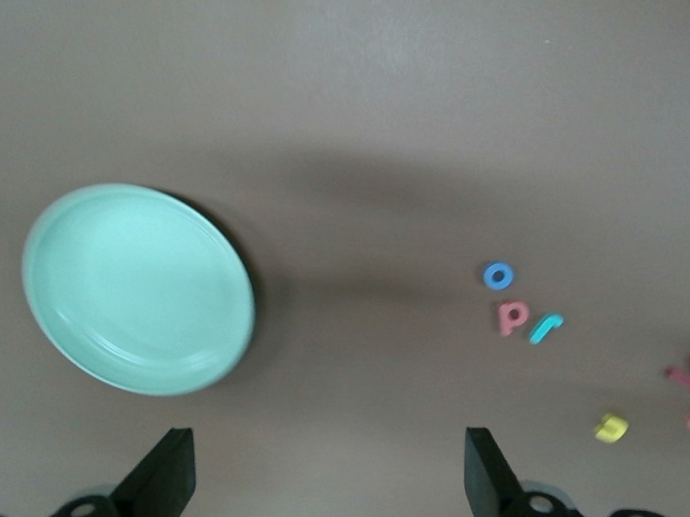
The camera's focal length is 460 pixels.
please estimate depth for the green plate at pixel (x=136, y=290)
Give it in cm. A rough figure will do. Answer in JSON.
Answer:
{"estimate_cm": 42}
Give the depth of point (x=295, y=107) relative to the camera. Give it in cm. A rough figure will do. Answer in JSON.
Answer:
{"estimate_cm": 37}
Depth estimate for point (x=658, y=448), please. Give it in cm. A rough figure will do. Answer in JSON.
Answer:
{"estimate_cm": 46}
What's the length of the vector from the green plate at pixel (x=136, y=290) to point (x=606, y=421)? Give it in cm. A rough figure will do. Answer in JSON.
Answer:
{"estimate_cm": 47}
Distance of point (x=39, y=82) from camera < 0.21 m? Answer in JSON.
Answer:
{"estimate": false}
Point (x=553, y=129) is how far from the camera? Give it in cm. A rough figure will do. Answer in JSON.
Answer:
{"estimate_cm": 36}
